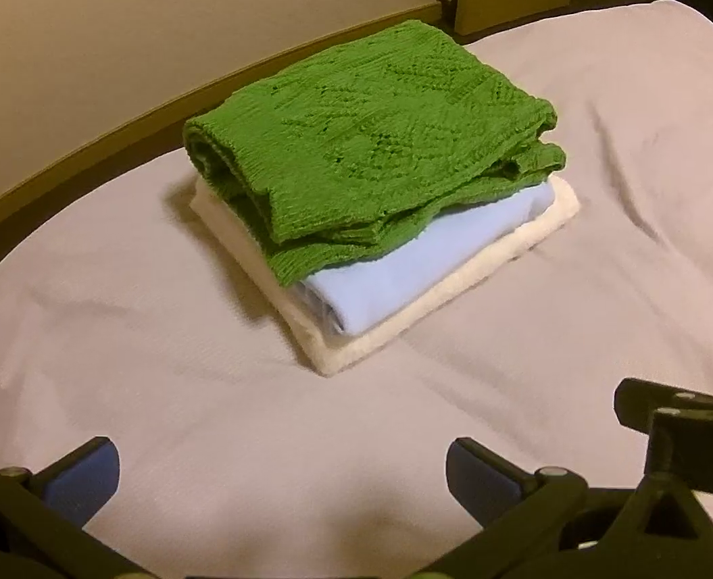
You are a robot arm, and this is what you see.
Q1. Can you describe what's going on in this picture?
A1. A neat stack of folded fabric items sits on a pale, slightly wrinkled cloth surface, with a green knit on top, a light blue piece in the middle and a cream one at the bottom. Dark gripper fingers show along the lower edge, and a beige wall with a trim strip is visible at the upper left.

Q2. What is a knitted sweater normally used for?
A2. It is worn on the upper body to keep warm.

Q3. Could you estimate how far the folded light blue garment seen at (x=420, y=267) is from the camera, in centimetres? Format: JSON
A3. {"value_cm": 36}

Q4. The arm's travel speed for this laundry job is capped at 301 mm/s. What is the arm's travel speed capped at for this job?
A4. 301 mm/s

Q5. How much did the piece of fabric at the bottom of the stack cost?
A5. I can't tell from the photo.

